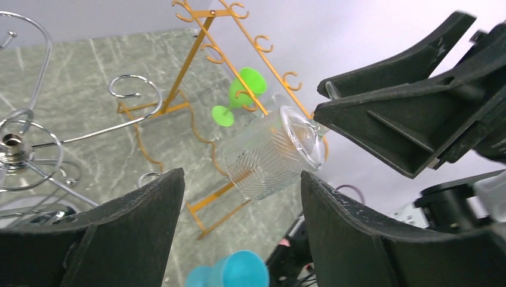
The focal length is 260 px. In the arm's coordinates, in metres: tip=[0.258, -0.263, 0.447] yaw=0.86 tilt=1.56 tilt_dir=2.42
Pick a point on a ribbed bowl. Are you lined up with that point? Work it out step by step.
Ribbed bowl: at (262, 161)
Where the gripper would land if lowered straight down: (108, 286)
Offset right in the image ≈ 0.040 m
Offset up in the image ≈ 0.045 m
Image right, in the arm's axes = (cos(yaw), sin(yaw)) = (cos(0.86), sin(0.86)) = (0.652, 0.758)
Image up, in the arm's axes = (-sin(yaw), cos(yaw)) = (-0.758, 0.652)
Move = offset right × image right + offset up × image up = 0.040 × (0.652, 0.758) + 0.045 × (-0.758, 0.652) = (-0.008, 0.060) m
New position = tip + move = (0.258, -0.263) + (-0.008, 0.060) = (0.250, -0.203) m
Length of the move = √((-0.008)² + 0.060²) = 0.061 m
Lined up (within 0.02 m)? 0.061 ≥ 0.02, so no
